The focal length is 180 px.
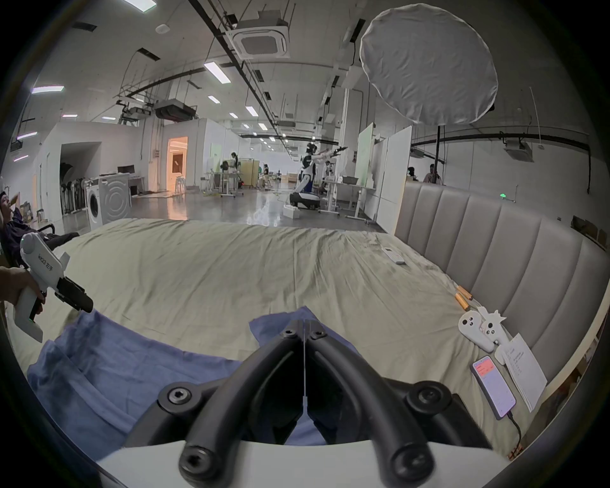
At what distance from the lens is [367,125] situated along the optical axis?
4939 millimetres

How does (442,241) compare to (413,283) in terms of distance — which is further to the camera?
(442,241)

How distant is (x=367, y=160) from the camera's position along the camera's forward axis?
135.25 inches

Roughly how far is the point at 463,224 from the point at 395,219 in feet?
6.935

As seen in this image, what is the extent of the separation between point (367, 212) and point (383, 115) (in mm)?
4902

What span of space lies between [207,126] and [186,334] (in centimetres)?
772.8

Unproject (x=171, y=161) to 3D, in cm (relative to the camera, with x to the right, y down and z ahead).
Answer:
(-540.3, -335.6, 546.1)

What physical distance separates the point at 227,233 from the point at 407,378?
0.831 meters

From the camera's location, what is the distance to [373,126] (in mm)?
3108

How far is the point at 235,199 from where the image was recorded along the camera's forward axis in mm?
4787

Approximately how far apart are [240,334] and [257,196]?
221.71 inches

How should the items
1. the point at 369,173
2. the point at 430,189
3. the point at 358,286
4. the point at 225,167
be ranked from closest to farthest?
the point at 358,286
the point at 430,189
the point at 369,173
the point at 225,167

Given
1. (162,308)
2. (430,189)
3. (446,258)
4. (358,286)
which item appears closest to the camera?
(162,308)

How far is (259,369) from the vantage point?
0.201ft

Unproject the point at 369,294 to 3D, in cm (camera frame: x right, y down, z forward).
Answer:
(17.5, 13.5, 45.9)

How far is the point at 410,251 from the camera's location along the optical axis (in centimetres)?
77.5

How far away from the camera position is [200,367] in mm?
210

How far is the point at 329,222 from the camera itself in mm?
3220

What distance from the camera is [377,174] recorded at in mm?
3372

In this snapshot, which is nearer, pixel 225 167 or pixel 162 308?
pixel 162 308

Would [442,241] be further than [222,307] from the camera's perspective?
Yes

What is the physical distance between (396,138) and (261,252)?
306.5 centimetres

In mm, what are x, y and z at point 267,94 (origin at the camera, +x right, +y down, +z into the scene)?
(-1597, -6374, 5814)
